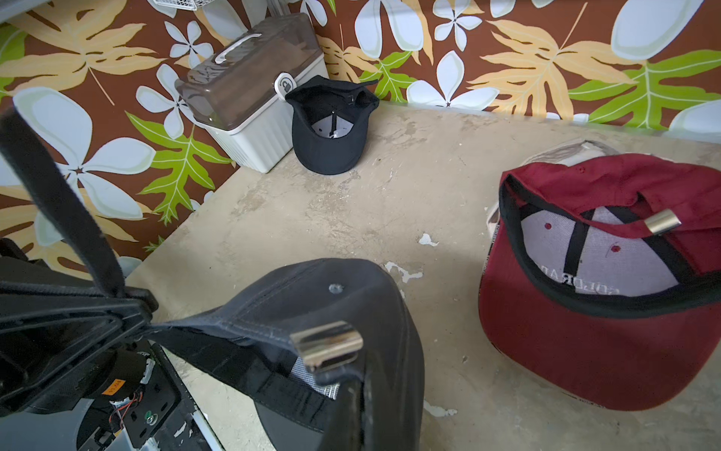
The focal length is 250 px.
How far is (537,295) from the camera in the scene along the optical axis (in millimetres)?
275

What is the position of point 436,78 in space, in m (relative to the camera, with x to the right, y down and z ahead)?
(0.188, -0.327, 0.607)

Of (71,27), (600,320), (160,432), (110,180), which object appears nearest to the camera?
(600,320)

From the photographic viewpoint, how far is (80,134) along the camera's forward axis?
48.8 cm

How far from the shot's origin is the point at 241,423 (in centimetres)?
34.1

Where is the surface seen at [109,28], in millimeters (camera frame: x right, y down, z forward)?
(-471, -345, 476)

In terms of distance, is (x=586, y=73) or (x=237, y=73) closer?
(x=586, y=73)

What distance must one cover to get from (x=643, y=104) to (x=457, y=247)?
402mm

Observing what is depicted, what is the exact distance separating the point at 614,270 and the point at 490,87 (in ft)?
1.388

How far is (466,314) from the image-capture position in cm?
34.0

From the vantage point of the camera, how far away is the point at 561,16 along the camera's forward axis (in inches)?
16.23

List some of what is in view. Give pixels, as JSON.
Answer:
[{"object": "small metal buckle", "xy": [327, 342]}]

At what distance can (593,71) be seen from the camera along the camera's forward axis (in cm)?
43.7

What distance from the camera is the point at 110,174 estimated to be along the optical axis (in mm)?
540

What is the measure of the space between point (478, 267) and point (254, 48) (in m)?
0.613

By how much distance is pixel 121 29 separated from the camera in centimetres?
48.8

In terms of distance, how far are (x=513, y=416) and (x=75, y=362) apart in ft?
1.216

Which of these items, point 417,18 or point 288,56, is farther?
point 288,56
